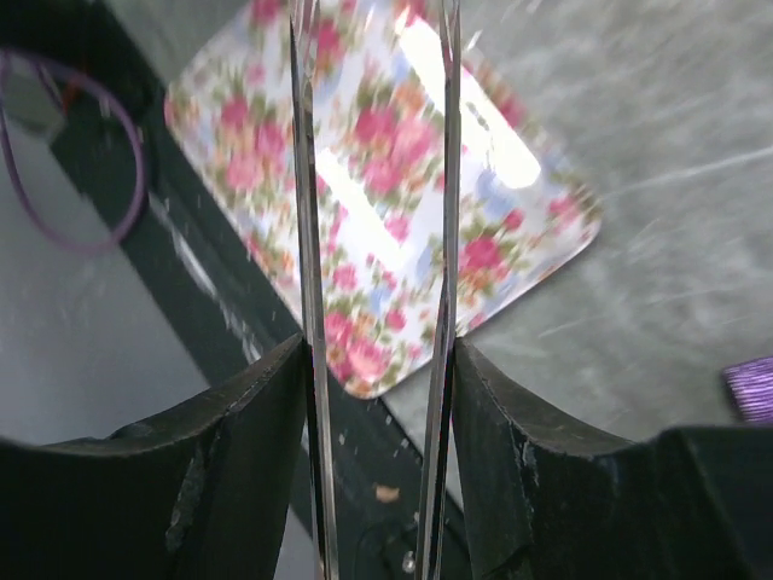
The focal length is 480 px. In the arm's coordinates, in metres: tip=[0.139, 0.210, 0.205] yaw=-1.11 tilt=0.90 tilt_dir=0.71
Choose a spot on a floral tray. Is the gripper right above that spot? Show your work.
Floral tray: pixel (529, 214)
Where the gripper would land: (472, 310)
Error right in the picture: about 0.039 m
Error up in the picture: about 0.065 m
Picture right, in the arm's axes = (cos(yaw), sin(yaw)) = (cos(-1.11), sin(-1.11)) = (0.445, -0.896)
Picture up, in the arm's axes = (-sin(yaw), cos(yaw)) = (0.896, 0.445)
Move = error right * picture right + error up * picture up = 0.039 * (0.445, -0.896) + 0.065 * (0.896, 0.445) = (0.076, -0.006) m
New position = tip + move = (0.139, 0.210) + (0.076, -0.006) = (0.215, 0.204) m
Distance to move = sqrt(0.076^2 + (-0.006)^2) = 0.076 m
Lined up (within 0.02 m)? 0.076 >= 0.02, so no
